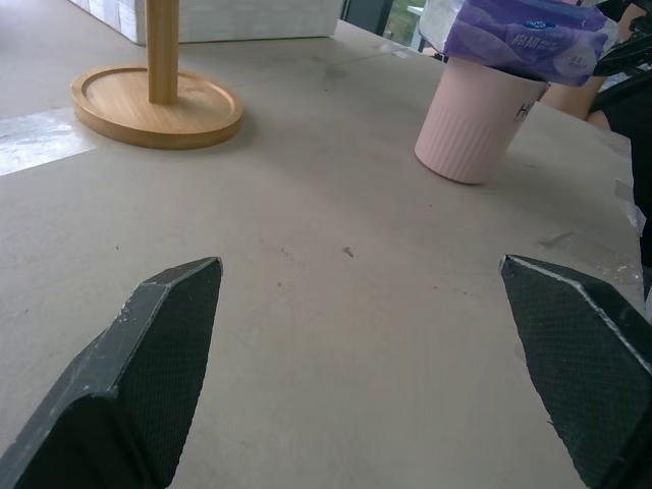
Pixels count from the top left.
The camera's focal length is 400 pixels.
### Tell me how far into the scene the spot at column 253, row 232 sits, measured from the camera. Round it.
That's 22 centimetres.

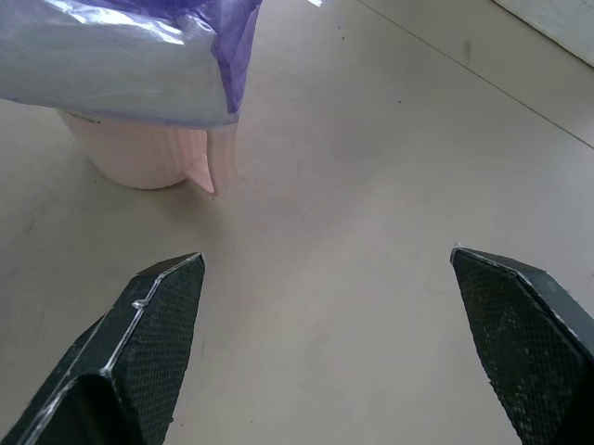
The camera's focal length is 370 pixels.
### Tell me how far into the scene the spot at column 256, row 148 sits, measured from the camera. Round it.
That's 23 centimetres.

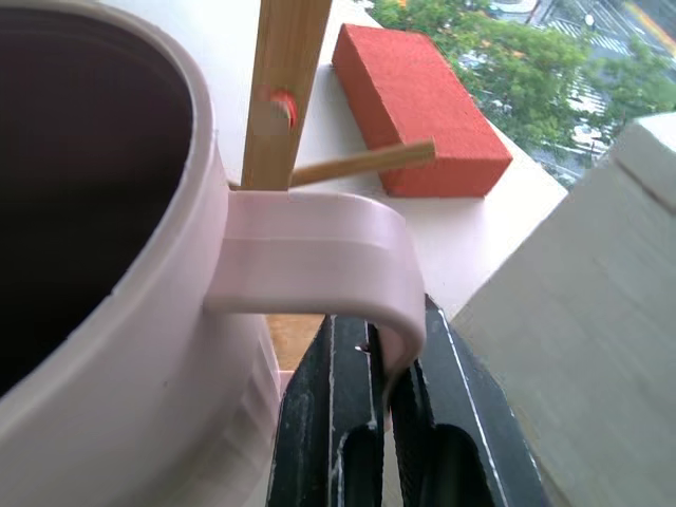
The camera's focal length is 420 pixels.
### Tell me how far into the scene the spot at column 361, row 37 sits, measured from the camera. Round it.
That's 42 centimetres.

